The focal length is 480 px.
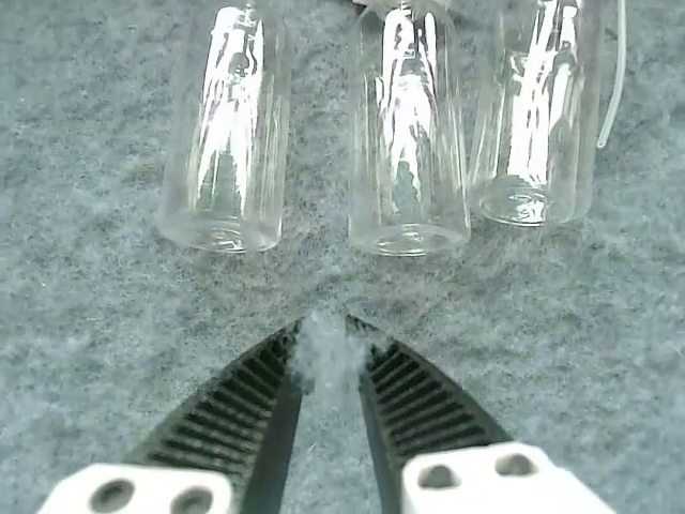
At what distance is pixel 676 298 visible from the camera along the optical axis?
178 mm

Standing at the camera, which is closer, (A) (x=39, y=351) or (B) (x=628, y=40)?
(A) (x=39, y=351)

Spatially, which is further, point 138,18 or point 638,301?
point 138,18

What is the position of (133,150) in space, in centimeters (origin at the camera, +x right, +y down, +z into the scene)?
(-8.7, -4.4, 20.2)

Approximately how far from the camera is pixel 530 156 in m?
0.173

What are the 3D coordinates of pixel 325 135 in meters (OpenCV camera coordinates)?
(-0.007, -0.050, 0.200)

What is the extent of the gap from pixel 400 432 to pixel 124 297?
13.5 centimetres

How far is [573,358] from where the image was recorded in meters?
0.174

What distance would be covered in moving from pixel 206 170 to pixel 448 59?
0.384ft

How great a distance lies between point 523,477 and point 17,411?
0.593 feet

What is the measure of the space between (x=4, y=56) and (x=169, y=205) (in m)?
0.131

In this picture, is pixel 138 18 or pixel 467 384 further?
pixel 138 18

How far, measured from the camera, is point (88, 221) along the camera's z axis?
19.5cm

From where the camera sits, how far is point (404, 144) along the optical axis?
0.163m

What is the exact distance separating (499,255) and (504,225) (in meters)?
0.012

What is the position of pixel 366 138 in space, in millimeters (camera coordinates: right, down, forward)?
(8, -41, 167)

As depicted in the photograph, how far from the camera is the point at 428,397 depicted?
0.328 feet

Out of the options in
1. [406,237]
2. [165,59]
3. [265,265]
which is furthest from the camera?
[165,59]

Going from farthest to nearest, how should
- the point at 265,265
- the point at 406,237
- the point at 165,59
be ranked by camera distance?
the point at 165,59 > the point at 265,265 > the point at 406,237

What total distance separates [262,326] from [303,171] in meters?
0.064

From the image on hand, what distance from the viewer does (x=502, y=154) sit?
0.195m

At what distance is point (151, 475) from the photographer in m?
0.076

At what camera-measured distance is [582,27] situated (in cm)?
20.3
